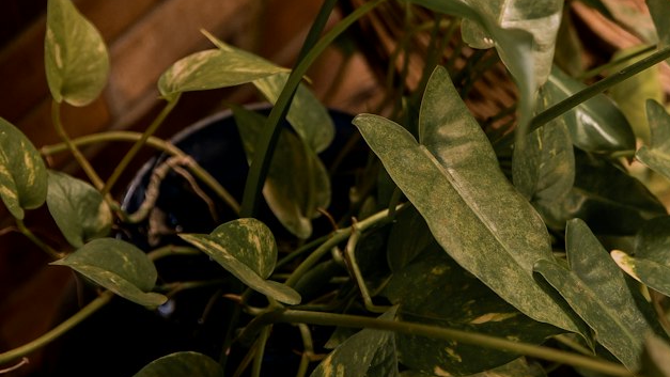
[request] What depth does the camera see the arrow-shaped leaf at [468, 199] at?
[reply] Approximately 1134 millimetres.
